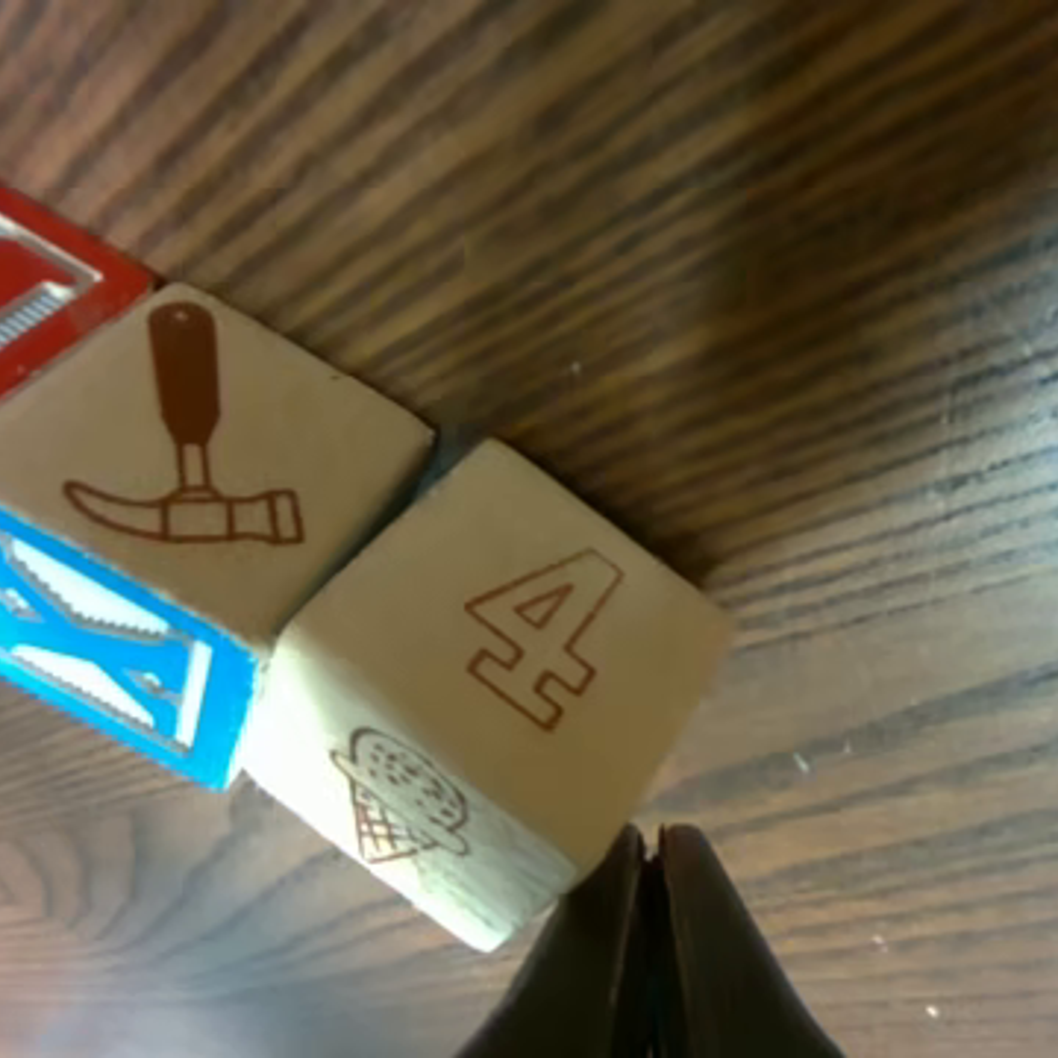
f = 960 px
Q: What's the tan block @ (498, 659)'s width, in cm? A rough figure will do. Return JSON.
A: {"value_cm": 3}
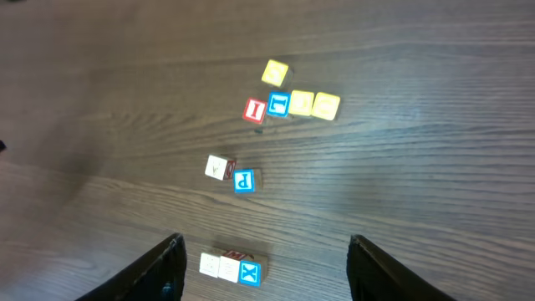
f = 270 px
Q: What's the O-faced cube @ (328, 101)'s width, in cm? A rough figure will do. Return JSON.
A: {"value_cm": 3}
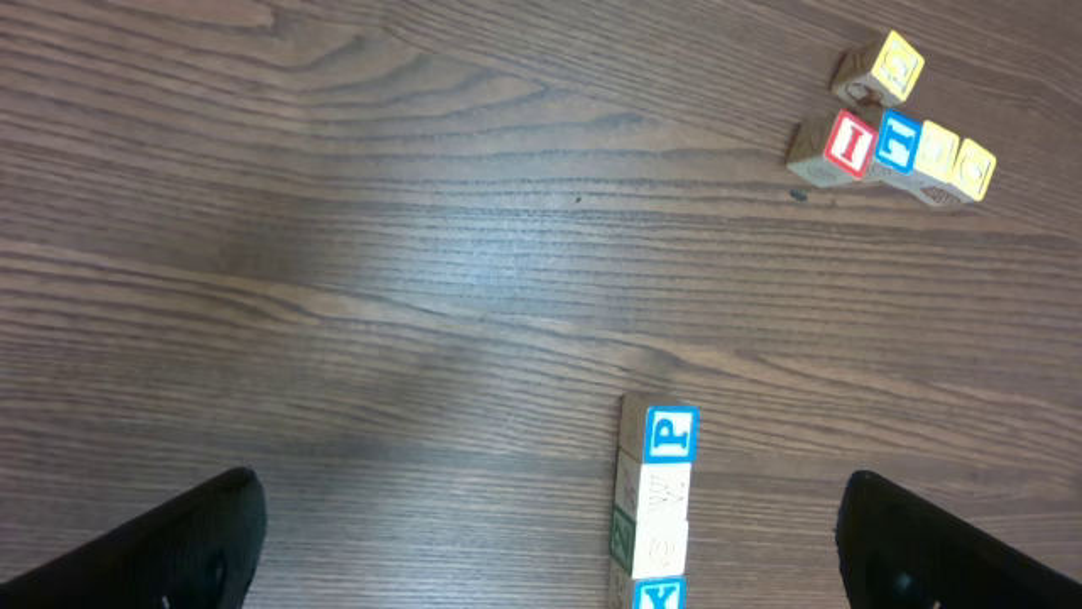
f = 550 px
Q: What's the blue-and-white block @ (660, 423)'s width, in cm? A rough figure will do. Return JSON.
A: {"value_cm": 4}
